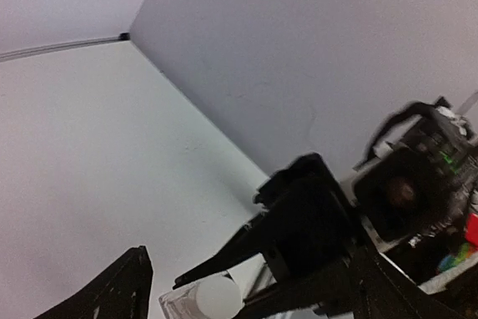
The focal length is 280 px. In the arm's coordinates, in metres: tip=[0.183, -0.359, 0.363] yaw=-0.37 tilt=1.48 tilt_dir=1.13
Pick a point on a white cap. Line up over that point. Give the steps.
White cap: pixel (219, 299)
Where the gripper would land: (217, 285)
Gap right in the picture ≈ 0.002 m
Gap up in the picture ≈ -0.006 m
Picture right, in the arm's axes = (cos(yaw), sin(yaw)) = (cos(-0.37), sin(-0.37)) = (0.932, -0.362)
Picture up, in the arm's axes = (-sin(yaw), cos(yaw)) = (0.362, 0.932)
Move = gap right × picture right + gap up × picture up = 0.002 × (0.932, -0.362) + (-0.006) × (0.362, 0.932) = (0.000, -0.006) m
New position = tip + move = (0.183, -0.359) + (0.000, -0.006) = (0.183, -0.365) m
Length of the move = √(0.000² + (-0.006)²) = 0.006 m
Lined up before the move (within 0.02 m)? 0.006 < 0.02, so yes
